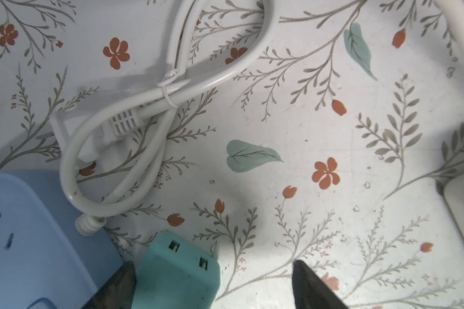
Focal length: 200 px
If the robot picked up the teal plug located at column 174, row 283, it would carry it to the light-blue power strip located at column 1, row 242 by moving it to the left in the frame.
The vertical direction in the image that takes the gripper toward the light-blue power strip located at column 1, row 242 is up.
